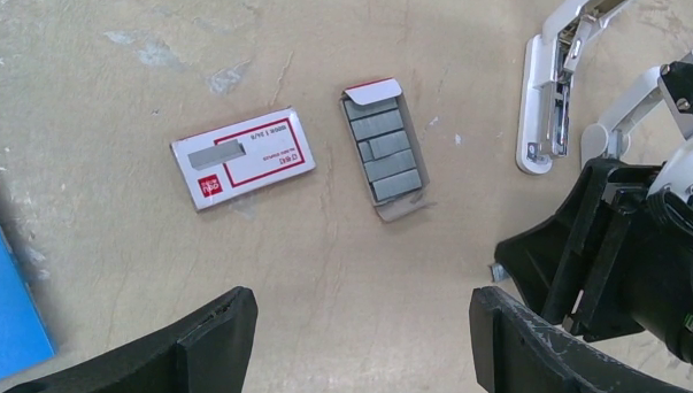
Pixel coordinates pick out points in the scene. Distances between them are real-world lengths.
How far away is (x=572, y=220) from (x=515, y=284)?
76 mm

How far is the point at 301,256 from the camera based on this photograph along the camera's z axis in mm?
294

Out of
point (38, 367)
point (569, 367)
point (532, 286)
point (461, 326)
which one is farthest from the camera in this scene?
point (461, 326)

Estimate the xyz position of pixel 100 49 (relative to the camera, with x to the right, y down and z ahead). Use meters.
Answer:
(-0.125, -0.075, 0.267)

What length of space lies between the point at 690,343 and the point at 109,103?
0.989 feet

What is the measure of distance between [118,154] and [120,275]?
0.203ft

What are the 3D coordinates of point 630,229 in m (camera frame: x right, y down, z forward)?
(0.135, 0.015, 0.222)

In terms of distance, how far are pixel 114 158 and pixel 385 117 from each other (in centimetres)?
15.3

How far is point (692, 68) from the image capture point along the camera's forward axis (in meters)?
0.209

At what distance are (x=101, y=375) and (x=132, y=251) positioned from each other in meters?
0.194

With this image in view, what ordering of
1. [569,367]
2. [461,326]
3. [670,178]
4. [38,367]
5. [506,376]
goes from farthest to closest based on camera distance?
[461,326]
[38,367]
[670,178]
[506,376]
[569,367]

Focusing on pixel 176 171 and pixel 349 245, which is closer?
pixel 176 171

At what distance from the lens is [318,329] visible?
0.966 feet

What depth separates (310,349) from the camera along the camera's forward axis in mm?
292

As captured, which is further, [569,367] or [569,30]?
[569,30]

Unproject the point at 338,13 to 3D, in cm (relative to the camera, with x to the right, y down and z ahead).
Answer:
(-0.4, -11.4, 31.5)

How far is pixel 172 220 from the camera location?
272 mm

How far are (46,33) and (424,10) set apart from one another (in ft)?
0.721

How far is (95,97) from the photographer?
26.4 centimetres

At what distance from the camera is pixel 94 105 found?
0.264 m

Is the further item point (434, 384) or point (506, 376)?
point (434, 384)

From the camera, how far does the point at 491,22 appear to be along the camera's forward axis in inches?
14.02

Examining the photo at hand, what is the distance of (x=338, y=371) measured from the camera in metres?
0.297
